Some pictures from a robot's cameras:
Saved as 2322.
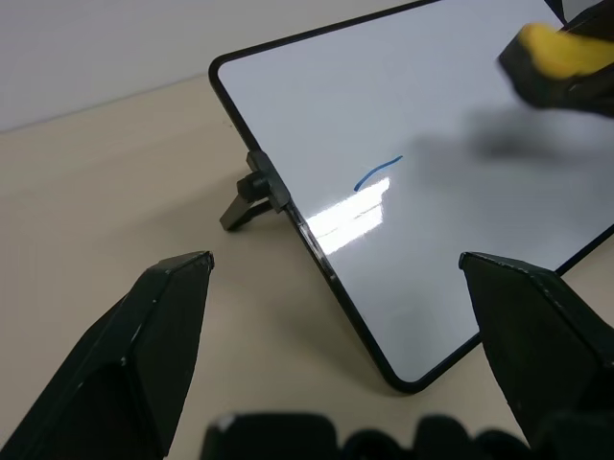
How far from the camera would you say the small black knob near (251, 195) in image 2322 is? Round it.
0.18 meters
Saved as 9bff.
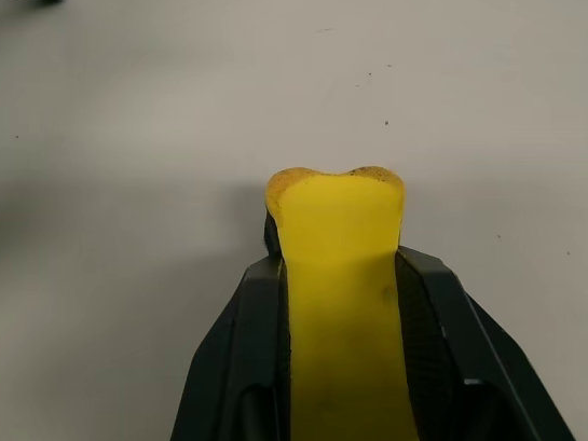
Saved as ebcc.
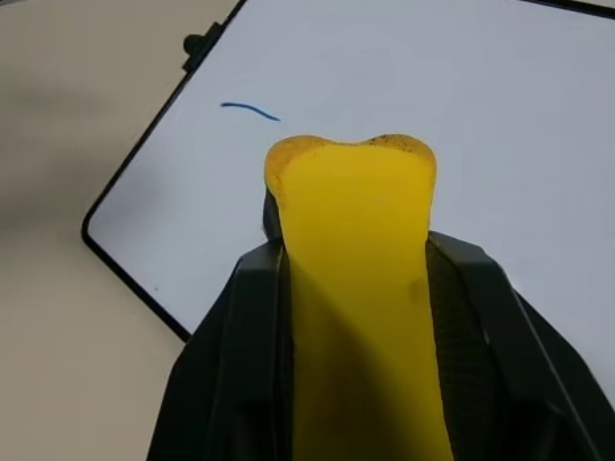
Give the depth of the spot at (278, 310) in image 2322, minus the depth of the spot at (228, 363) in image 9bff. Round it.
0.15 meters
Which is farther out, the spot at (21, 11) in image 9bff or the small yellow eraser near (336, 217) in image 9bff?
the spot at (21, 11) in image 9bff
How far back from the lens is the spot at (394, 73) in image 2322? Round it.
0.23 meters
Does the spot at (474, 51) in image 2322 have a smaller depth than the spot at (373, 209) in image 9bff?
no
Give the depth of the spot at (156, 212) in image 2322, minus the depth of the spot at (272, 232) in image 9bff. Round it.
0.18 meters
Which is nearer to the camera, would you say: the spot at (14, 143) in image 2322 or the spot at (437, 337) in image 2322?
the spot at (437, 337) in image 2322
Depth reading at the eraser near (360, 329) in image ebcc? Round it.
0.09 meters
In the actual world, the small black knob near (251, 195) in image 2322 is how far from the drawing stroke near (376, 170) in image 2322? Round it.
0.07 meters
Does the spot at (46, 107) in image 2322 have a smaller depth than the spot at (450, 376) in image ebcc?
no
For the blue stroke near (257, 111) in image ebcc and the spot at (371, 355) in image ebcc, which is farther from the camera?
the blue stroke near (257, 111) in image ebcc
